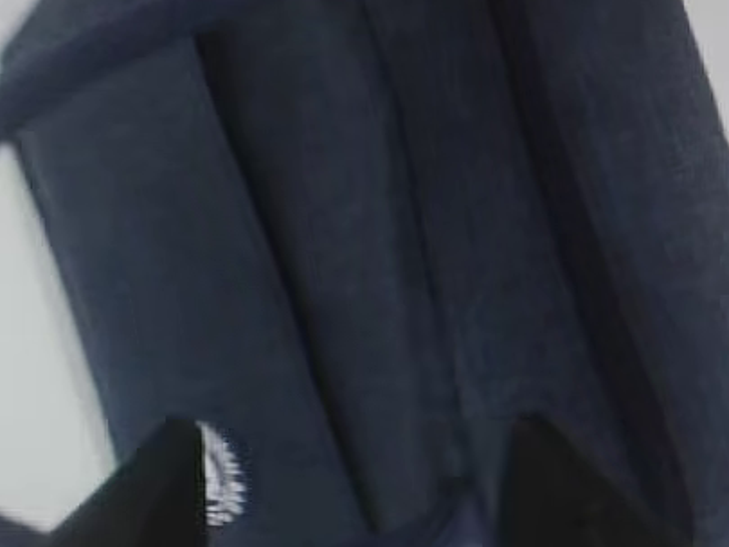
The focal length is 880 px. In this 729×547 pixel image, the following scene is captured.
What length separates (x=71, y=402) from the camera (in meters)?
0.312

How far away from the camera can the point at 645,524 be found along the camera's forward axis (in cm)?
9.2

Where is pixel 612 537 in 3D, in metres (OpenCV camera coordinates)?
(0.024, 0.026, 0.088)

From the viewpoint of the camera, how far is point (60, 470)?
1.011 feet

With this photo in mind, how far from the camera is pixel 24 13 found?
0.317 m

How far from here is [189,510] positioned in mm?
105

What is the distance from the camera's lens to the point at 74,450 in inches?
12.25

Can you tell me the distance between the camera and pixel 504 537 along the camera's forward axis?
0.383 feet

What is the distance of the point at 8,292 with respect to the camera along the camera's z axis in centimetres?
30.5

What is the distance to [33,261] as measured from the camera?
310mm
